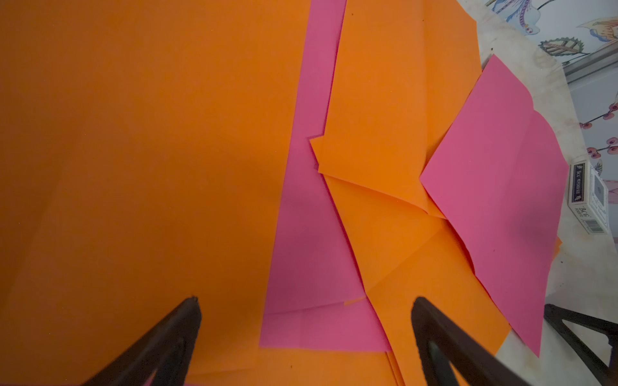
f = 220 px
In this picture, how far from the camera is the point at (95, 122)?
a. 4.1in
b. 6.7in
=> a. 4.1in
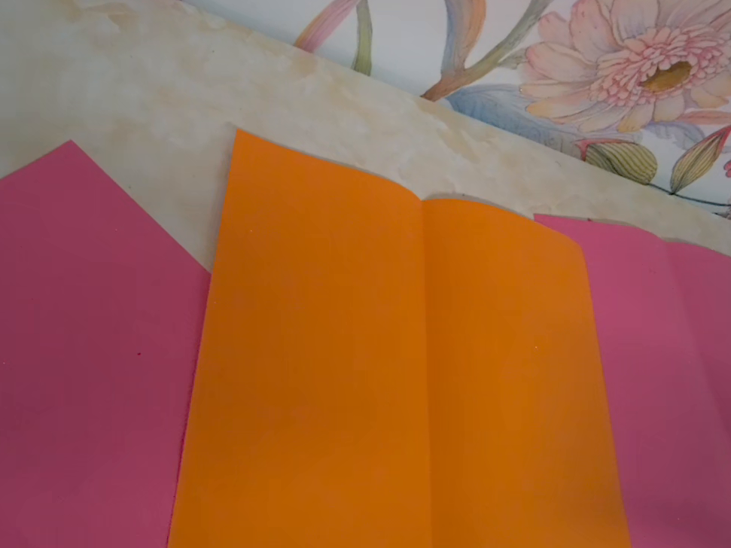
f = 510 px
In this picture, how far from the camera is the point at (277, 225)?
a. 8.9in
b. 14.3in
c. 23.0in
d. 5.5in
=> a. 8.9in
